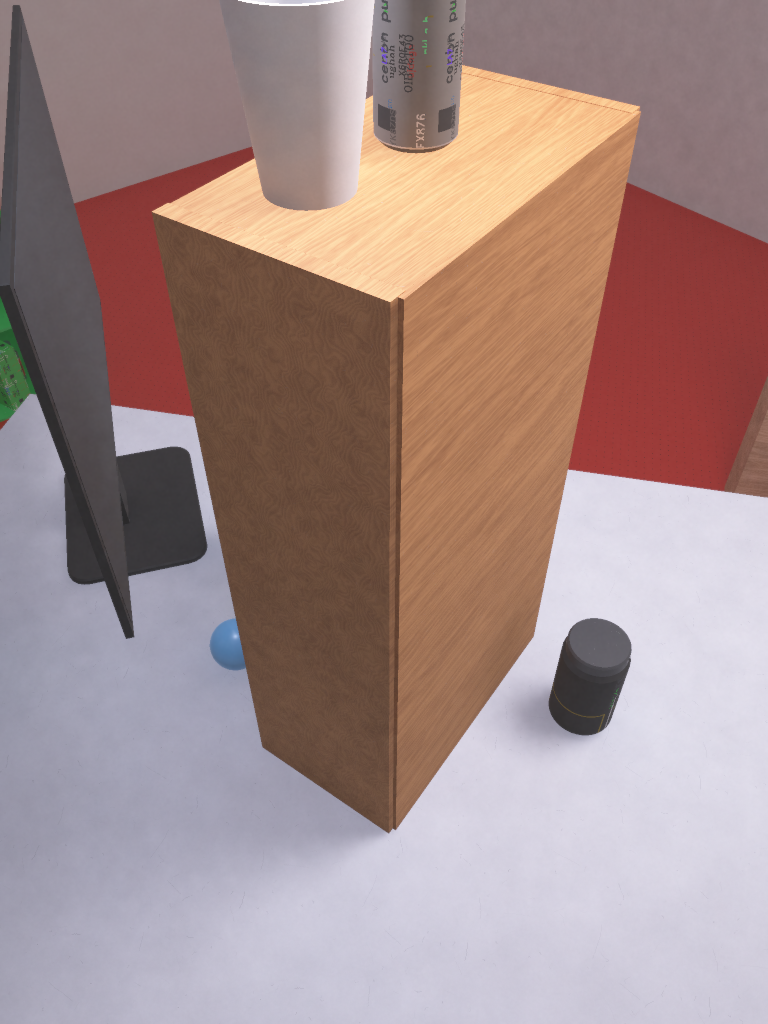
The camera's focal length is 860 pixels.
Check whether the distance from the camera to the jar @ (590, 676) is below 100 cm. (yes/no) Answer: yes
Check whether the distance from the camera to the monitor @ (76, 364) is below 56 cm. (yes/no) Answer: no
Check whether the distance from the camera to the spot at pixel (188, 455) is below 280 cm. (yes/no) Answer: yes
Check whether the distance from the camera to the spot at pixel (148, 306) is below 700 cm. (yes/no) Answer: yes
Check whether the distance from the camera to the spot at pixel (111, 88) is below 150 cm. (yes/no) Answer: no
